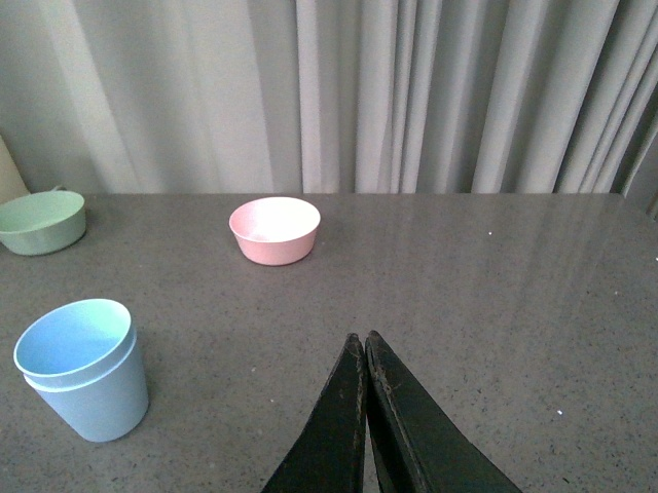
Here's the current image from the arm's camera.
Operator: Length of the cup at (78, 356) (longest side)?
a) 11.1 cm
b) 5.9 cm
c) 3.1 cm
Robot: a) 11.1 cm
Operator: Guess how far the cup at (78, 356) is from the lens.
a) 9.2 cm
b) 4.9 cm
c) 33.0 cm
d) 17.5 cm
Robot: c) 33.0 cm
